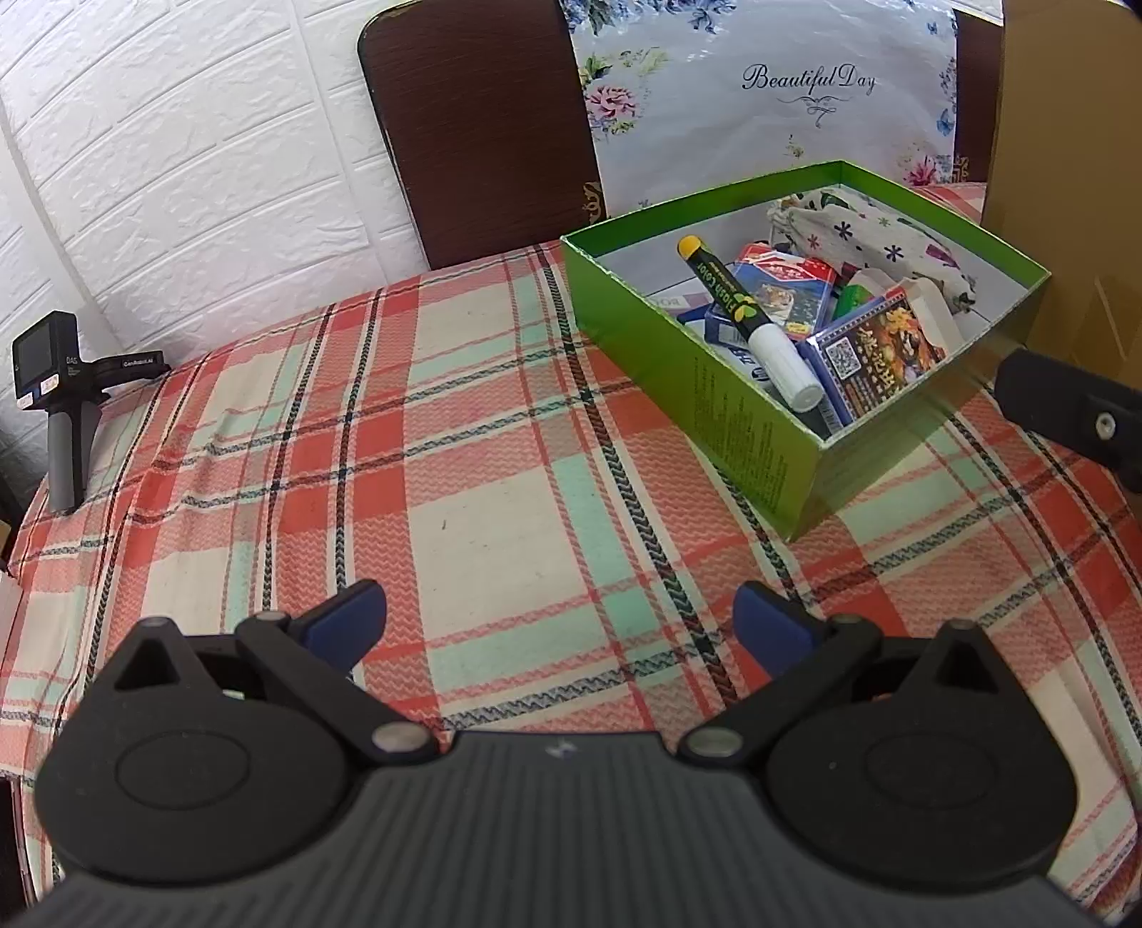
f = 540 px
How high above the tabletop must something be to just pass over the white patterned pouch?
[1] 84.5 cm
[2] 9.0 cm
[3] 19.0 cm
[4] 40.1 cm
[2]
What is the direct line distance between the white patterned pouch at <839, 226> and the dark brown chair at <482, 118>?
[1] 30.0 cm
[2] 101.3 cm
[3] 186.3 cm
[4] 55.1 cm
[1]
